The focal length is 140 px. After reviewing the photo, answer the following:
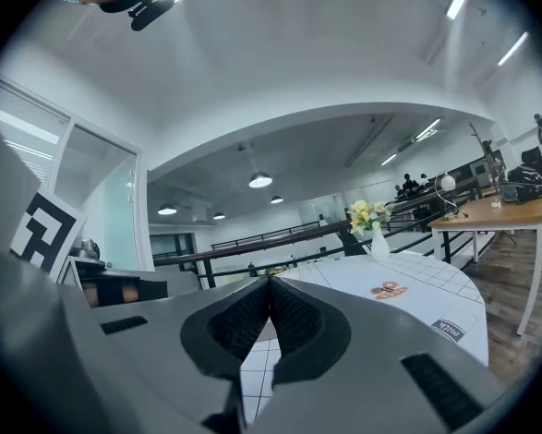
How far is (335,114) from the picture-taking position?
1.265 meters

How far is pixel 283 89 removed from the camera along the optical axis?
4.160 feet

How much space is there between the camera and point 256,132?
138.1 cm

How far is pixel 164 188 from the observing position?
153.02 inches

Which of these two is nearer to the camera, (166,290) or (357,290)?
(166,290)

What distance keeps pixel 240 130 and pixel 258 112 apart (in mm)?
287

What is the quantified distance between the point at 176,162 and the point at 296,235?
1680mm

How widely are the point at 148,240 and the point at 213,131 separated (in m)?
1.453

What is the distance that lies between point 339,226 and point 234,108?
5.550 feet

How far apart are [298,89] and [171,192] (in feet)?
15.439

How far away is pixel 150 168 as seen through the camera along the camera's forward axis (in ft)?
4.796

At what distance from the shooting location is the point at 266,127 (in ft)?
4.416

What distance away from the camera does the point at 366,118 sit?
111.56 inches

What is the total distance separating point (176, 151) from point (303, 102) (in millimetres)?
1554

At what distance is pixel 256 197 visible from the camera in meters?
5.552

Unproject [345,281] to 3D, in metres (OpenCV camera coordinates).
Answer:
(0.344, 0.299, 0.575)

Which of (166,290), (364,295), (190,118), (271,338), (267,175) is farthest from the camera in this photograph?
(267,175)

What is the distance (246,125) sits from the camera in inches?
50.23

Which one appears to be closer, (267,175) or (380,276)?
(380,276)

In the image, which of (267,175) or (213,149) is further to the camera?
(267,175)

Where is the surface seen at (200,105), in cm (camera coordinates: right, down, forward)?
(-94.0, -147.6, 144.3)

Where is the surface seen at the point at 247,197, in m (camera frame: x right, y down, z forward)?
(-0.936, -0.802, 5.588)

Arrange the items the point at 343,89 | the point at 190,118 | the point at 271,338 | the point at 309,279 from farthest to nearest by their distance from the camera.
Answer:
the point at 190,118
the point at 343,89
the point at 309,279
the point at 271,338
